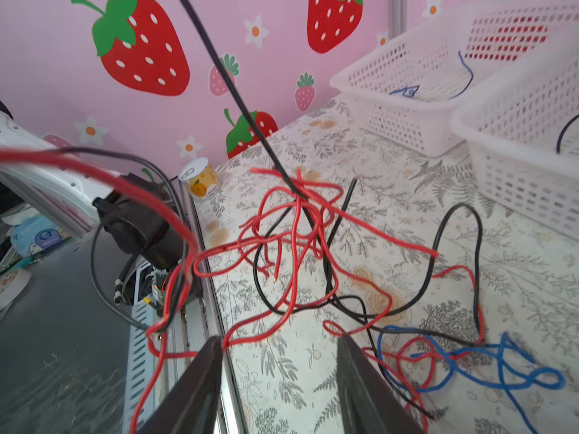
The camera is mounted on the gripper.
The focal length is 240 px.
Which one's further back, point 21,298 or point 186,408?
Point 21,298 sits farther back.
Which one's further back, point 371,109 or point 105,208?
Point 371,109 sits farther back.
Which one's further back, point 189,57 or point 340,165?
Point 189,57 sits farther back.
